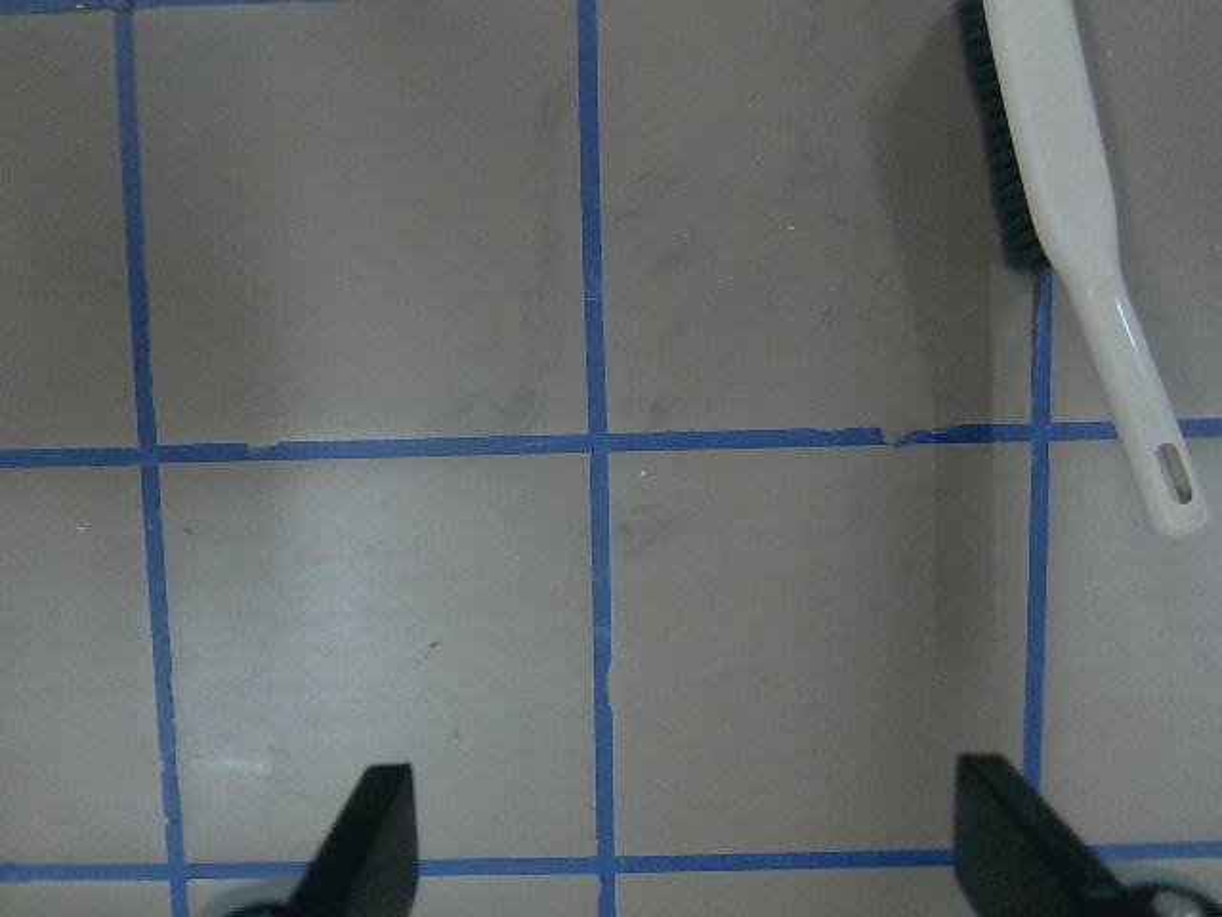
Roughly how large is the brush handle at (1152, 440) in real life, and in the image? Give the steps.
Actual size ≈ 12.0 cm
Opposite edges: (1097, 284), (1185, 534)
Size in the image = √((1185 - 1097)² + (534 - 284)²) = 265 px
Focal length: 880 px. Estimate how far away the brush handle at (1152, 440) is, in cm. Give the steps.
Distance = focal length · actual size / size in the image = 880 · 12.0 / 265 = 39.8 cm
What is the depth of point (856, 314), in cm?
47.2
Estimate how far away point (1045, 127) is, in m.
0.411
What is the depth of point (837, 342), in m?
0.473
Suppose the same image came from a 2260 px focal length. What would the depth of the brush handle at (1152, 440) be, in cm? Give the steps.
Distance = focal length · actual size / size in the image = 2260 · 12.0 / 265 = 102.3 cm
